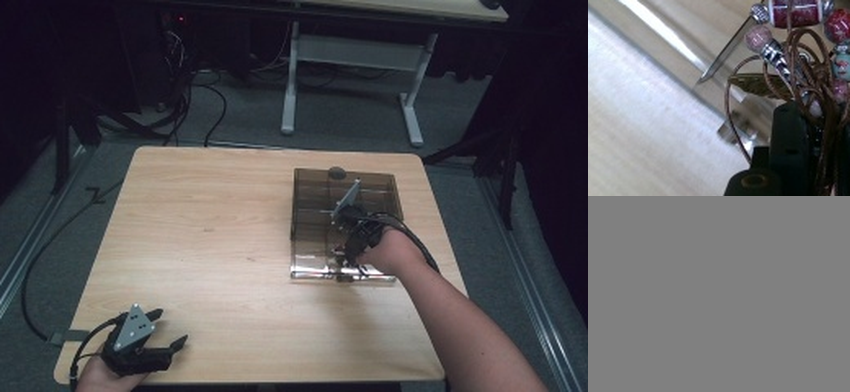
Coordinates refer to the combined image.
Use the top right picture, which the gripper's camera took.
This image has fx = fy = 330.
Work out how far the spot at pixel (719, 36) is from the camera's viewpoint. -> 15.3 centimeters
Depth reading at the spot at pixel (702, 101)? -> 16.1 centimeters
Kindly provide the distance between the spot at pixel (691, 20) and the spot at pixel (646, 121). -> 5.3 centimeters
